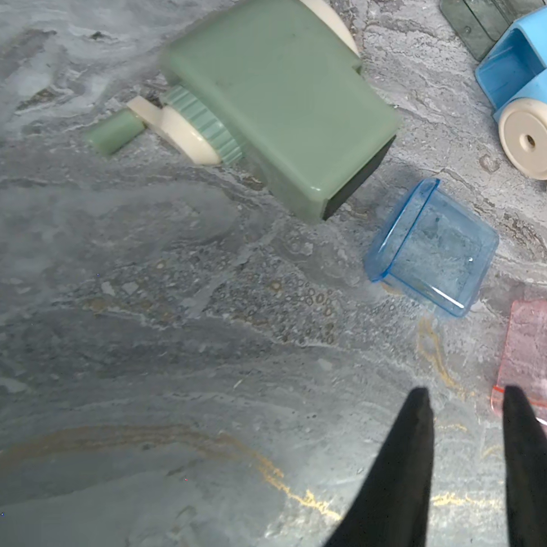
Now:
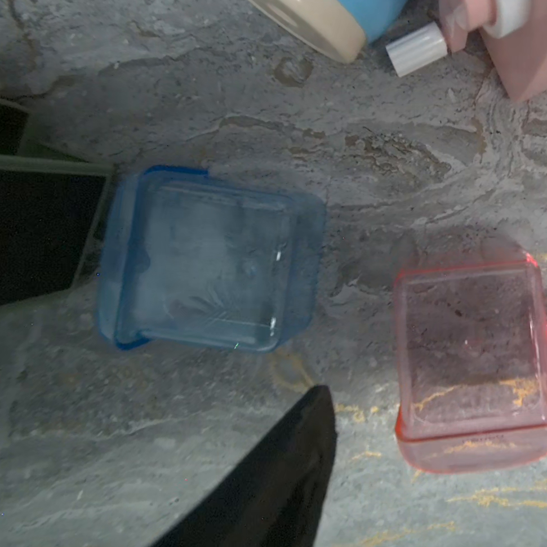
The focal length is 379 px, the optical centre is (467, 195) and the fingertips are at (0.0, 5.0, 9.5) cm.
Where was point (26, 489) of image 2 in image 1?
[194, 362]
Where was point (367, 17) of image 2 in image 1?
out of view
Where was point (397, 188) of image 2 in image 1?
[523, 255]
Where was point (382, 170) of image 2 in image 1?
[517, 241]
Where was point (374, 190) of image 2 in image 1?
[511, 250]
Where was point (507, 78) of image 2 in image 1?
out of view
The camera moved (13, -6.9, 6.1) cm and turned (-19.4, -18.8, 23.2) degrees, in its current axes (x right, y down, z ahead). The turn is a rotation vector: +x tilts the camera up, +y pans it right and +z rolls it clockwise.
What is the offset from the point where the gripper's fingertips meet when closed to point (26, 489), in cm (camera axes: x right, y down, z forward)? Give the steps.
Match in image 1: (194, 362)
Lens distortion: small
Corrected for the turn = (194, 362) rotated by (19.4, 18.8, -23.2) degrees = (409, 265)
Parallax in x = 409 - 26 = 383 px
Pixels from centre = 409 - 467 = -58 px
Depth = (focal length × move right - pixels from centre × move ahead) / parallax = (379 × 13 - (-58) × 6.1) / 383 = (4927 - (-353.8)) / 383 = 5280.8 / 383 = 13.8 cm
Right of the camera ≈ -16.1 cm
Down from the camera ≈ 10.1 cm
Offset = (right, down, depth) - fingertips = (-16.1, 10.1, 13.8) - (0.0, 5.0, 9.5) = (-16.1, 5.1, 4.3) cm
Would the fingertips close on that exact spot? no
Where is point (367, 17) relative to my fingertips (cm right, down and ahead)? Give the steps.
Match in image 1: out of view, so can't triangulate
Depth ≈ 11.2 cm
Right of the camera ≈ -3.0 cm
Down from the camera ≈ -4.9 cm
Offset = (right, down, depth) - fingertips = (-3.0, -4.9, 11.2) - (0.0, 5.0, 9.5) = (-3.0, -9.9, 1.7) cm
Would the fingertips close on that exact spot? no
